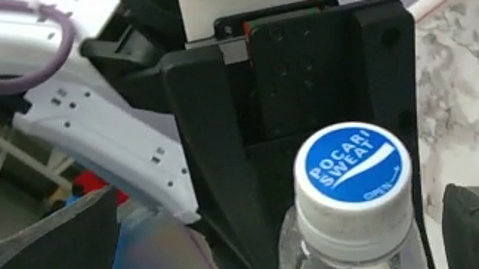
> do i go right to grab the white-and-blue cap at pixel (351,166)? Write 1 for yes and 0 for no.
1
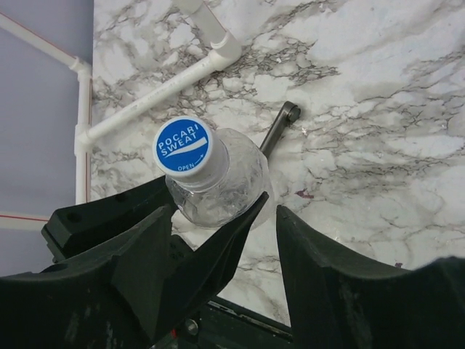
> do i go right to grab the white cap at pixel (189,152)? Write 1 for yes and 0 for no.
0
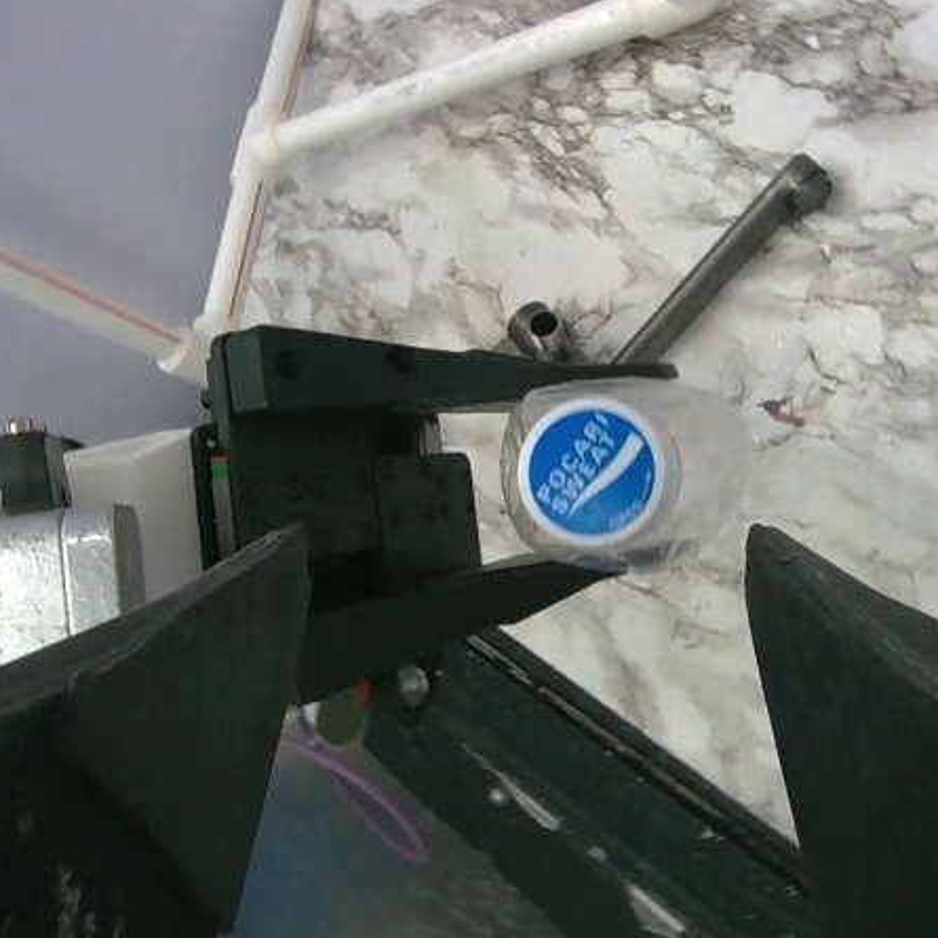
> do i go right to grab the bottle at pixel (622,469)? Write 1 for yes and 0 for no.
1
